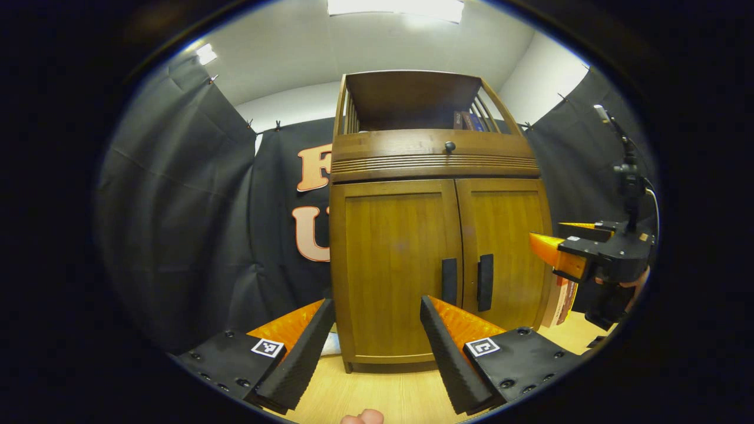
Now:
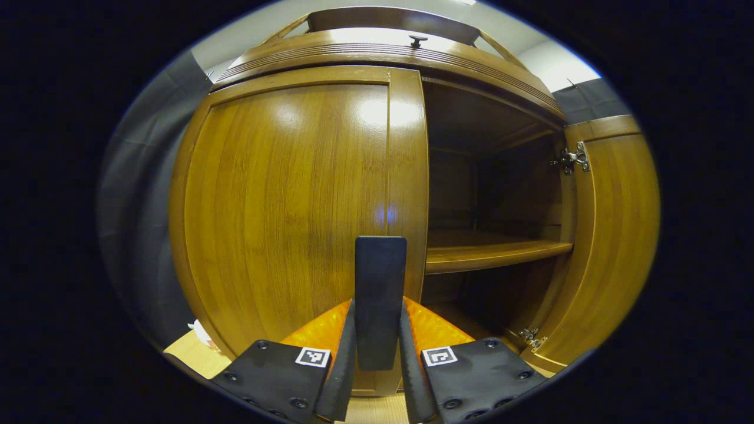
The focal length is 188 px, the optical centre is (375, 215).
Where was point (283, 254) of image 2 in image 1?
[410, 272]
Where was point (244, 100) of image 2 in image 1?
[373, 201]
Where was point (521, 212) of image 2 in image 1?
hidden
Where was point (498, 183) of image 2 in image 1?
hidden
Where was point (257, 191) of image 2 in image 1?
[397, 248]
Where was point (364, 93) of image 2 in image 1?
[433, 201]
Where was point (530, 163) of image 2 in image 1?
hidden
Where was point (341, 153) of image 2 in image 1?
[430, 231]
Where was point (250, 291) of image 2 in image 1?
[390, 292]
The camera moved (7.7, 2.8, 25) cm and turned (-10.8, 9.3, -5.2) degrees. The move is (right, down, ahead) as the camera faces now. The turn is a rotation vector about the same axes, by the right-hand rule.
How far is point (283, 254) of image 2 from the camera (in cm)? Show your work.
Match in image 1: (410, 272)
Lens distortion: too large to triangulate
Depth by eye ≈ 14.0 cm
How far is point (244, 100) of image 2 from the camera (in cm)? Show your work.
Match in image 1: (373, 201)
Lens distortion: too large to triangulate
Depth by eye ≈ 12.4 cm
